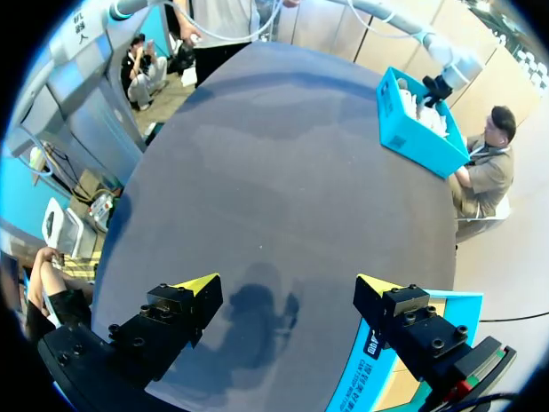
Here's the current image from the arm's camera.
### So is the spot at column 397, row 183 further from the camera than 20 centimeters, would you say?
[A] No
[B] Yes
[B]

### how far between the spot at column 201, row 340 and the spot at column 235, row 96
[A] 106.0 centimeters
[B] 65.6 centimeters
[B]

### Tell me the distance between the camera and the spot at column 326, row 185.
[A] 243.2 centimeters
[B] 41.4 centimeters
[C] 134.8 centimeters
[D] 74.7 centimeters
[B]

